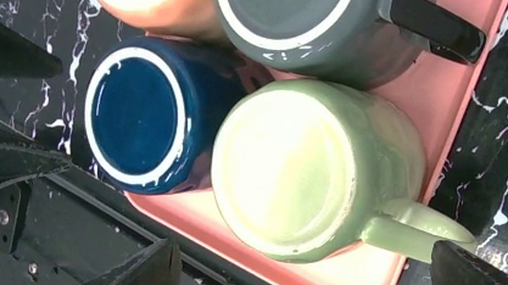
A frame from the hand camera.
Next, the distance between the dark blue mug near (162, 95) and the pale green ceramic mug near (319, 162). Answer: 9.4 cm.
How broad is the pale green ceramic mug near (319, 162)? Answer: 7.0 cm.
Estimate the actual length of the pale green ceramic mug near (319, 162). Answer: 10.9 cm.
Work out how far the dark blue mug near (162, 95) is from the camera's viewpoint. Answer: 23.6 cm.
